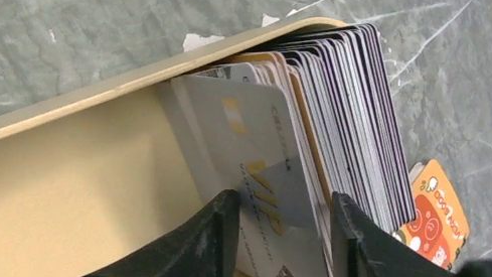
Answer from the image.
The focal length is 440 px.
To reach the card holder at <19, 201>, the orange card at <434, 235> would have to move horizontally in the image, toward the left.
versus the card holder at <19, 201>, the orange card at <434, 235> in camera depth: farther
